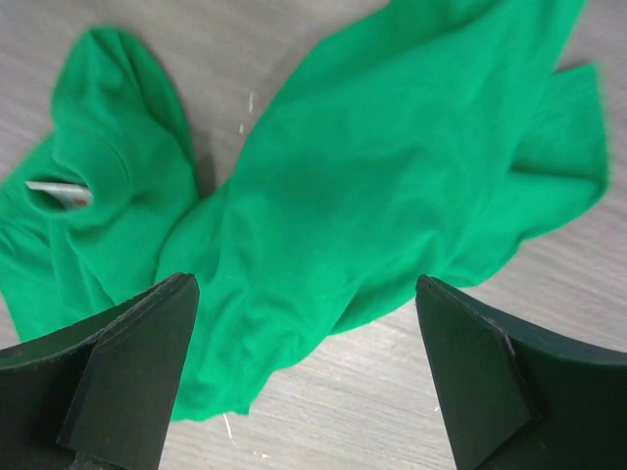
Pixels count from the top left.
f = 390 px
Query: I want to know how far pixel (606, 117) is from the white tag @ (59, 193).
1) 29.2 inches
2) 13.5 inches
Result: 2) 13.5 inches
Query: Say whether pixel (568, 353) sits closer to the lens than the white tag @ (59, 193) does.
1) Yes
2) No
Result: 1) Yes
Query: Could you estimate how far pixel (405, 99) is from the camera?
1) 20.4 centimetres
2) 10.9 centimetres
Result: 1) 20.4 centimetres
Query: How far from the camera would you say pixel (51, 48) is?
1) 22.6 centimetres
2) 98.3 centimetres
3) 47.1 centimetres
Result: 1) 22.6 centimetres
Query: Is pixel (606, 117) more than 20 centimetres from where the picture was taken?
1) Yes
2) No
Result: 1) Yes
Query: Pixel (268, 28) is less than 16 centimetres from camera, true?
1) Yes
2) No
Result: 2) No
